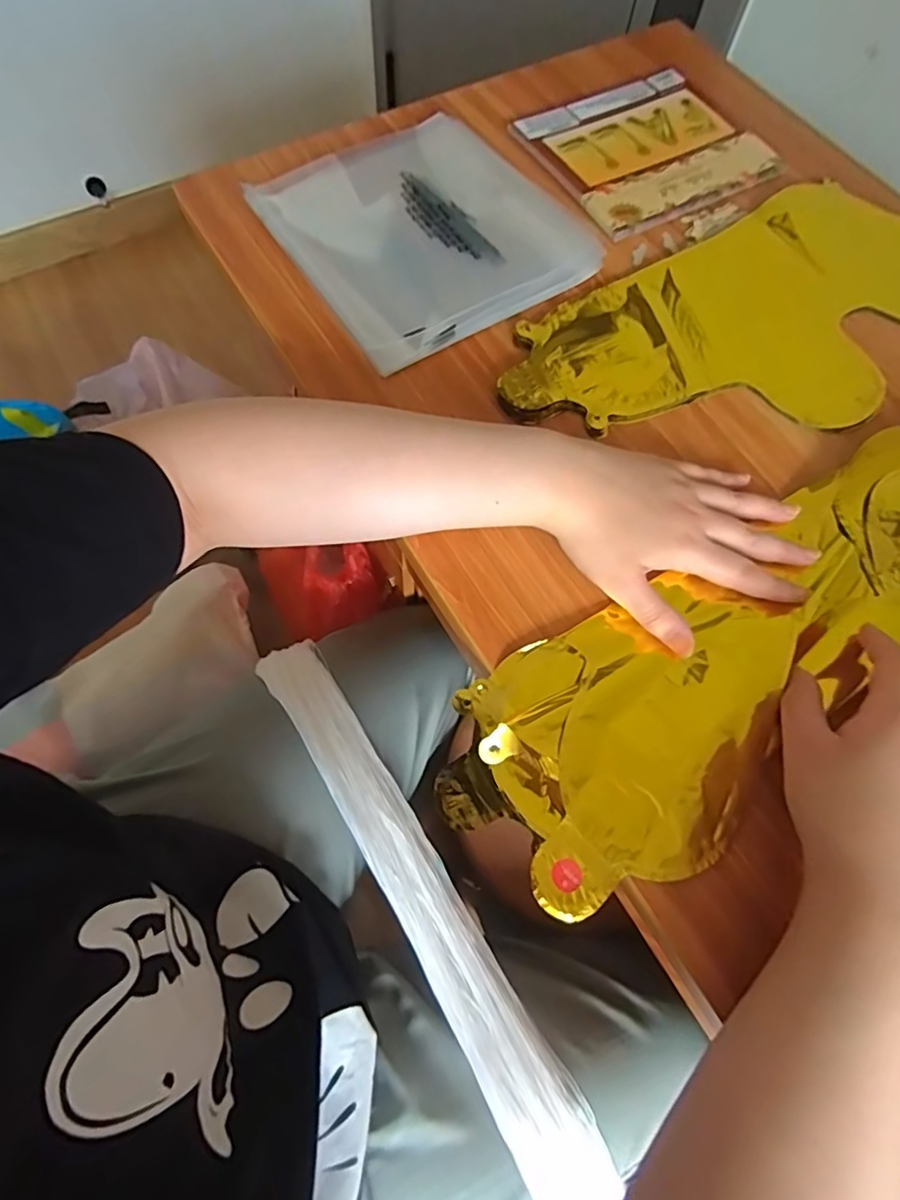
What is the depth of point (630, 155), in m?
0.511
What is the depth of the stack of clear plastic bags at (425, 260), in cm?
46.1
